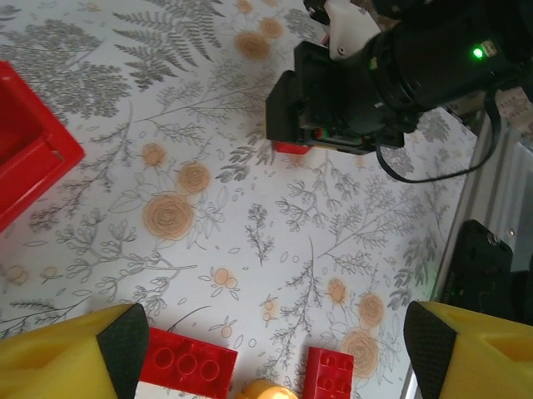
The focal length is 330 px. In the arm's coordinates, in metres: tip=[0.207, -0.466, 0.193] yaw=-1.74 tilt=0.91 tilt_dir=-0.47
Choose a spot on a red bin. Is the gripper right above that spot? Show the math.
Red bin: at (25, 159)
Spot straight below the gripper: (192, 331)
Gap right in the picture ≈ -0.118 m
Gap up in the picture ≈ 0.099 m
Picture right, in the arm's axes = (cos(yaw), sin(yaw)) = (cos(-1.74), sin(-1.74)) = (-0.168, -0.986)
Picture up, in the arm's axes = (-sin(yaw), cos(yaw)) = (0.986, -0.168)
Move = gap right × picture right + gap up × picture up = -0.118 × (-0.168, -0.986) + 0.099 × (0.986, -0.168) = (0.117, 0.100) m
Target = tip + move = (0.207, -0.466) + (0.117, 0.100) = (0.324, -0.366) m
Length of the move = √(0.117² + 0.100²) = 0.154 m
Lined up (within 0.02 m)? 0.154 ≥ 0.02, so no
